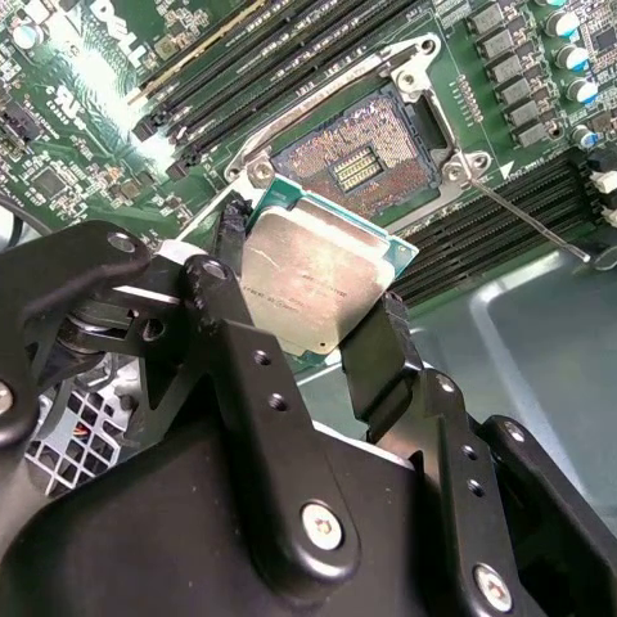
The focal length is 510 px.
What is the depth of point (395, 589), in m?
0.07
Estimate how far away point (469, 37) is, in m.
0.20
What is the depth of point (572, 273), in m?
0.24
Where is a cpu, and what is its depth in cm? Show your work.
Pixel: (328, 265)
Edge pixels: (245, 242), (370, 309)
Apparent size = √((370 - 245)² + (309 - 242)²) = 142 px
Real size ≈ 4.2 cm
Distance from the camera = focal length · real size / apparent size = 510 · 4.2 / 142 = 15.1 cm
